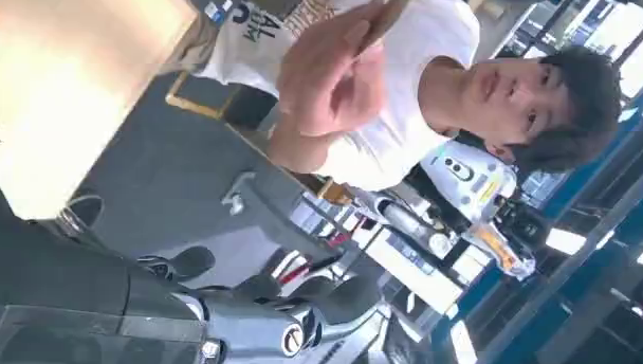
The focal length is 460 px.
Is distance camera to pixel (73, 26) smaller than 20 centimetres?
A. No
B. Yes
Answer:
A. No
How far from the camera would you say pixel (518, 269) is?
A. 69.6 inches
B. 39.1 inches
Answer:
A. 69.6 inches
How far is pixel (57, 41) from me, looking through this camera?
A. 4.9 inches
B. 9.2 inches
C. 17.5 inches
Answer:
C. 17.5 inches
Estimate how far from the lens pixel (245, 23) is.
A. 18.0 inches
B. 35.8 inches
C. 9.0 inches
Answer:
B. 35.8 inches
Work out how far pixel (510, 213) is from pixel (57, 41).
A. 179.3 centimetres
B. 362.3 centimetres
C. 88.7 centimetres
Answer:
A. 179.3 centimetres
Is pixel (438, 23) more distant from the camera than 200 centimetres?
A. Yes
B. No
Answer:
B. No
